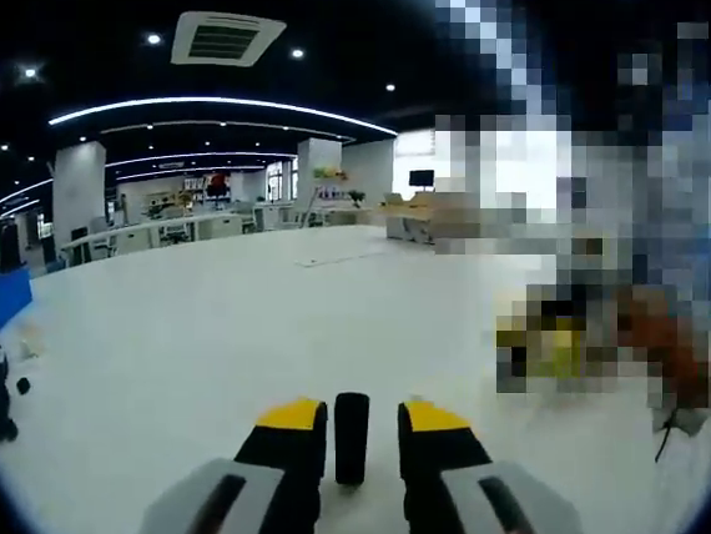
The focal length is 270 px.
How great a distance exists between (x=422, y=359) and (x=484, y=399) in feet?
0.247

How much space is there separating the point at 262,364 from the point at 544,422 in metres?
0.246

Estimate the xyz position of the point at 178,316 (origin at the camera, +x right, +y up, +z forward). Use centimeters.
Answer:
(-24.4, -6.5, 29.9)

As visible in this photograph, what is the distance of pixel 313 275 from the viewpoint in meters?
0.501

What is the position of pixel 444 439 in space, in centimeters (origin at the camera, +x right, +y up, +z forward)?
(3.1, -6.1, 7.4)

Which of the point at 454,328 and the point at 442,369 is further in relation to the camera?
the point at 454,328

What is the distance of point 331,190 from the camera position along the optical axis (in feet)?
16.379

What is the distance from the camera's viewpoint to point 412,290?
0.425m

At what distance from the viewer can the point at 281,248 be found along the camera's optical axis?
0.752m

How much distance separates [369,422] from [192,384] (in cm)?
15.2

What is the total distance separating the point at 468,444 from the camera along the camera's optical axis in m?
0.070

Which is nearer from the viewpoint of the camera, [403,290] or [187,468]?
[187,468]

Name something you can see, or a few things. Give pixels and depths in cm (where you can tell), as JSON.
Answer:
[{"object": "white table", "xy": [268, 323], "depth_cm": 30.0}, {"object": "short black lipstick tube", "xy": [351, 438], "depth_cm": 10.2}, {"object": "open office", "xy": [181, 225]}]

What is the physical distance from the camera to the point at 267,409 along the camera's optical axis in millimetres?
165

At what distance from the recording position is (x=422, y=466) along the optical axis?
0.215ft

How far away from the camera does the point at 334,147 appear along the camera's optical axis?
5227mm

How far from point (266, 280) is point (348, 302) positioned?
182mm
